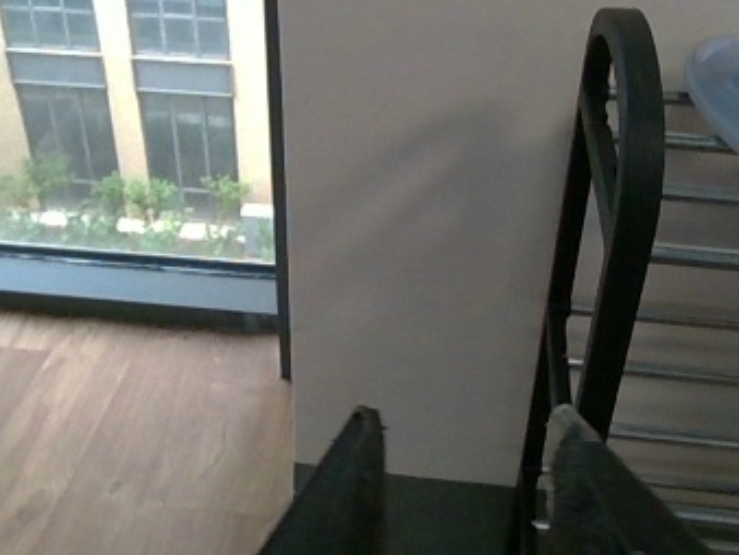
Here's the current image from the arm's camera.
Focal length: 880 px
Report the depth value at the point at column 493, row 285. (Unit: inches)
Looks like 24.6 in.
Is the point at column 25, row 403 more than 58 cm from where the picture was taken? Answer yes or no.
yes
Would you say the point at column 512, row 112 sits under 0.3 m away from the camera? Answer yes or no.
no
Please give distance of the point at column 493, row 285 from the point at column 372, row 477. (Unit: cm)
It comes to 54.8 cm.
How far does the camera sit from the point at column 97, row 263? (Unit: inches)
Approximately 47.3 in.
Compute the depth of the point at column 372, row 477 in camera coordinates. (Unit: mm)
I'd estimate 85 mm.
